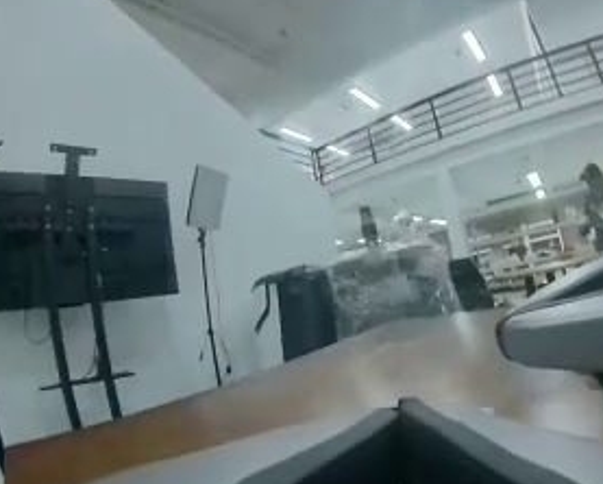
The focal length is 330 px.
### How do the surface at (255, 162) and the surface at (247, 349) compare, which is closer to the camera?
surface at (247, 349)

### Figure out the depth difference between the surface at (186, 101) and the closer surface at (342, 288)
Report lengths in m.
1.01

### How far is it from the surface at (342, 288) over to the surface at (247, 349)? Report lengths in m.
1.27

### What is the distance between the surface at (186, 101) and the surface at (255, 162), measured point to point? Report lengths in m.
0.80

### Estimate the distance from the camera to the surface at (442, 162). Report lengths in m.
4.24

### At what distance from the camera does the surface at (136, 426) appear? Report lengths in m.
0.42

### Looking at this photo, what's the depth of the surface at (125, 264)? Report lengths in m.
1.76

